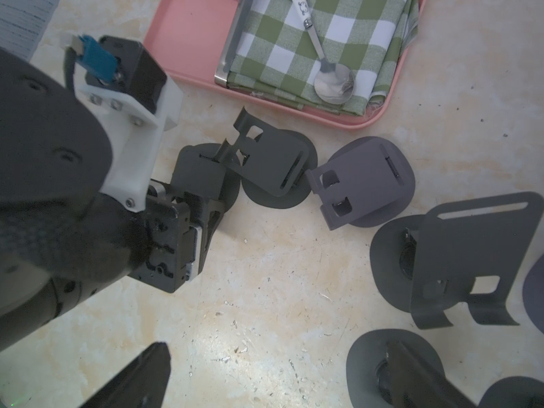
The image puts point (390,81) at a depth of 22.7 centimetres.
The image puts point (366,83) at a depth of 22.9 centimetres.
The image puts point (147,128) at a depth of 14.7 centimetres.
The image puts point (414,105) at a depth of 23.1 centimetres.
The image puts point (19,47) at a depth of 39.2 centimetres.
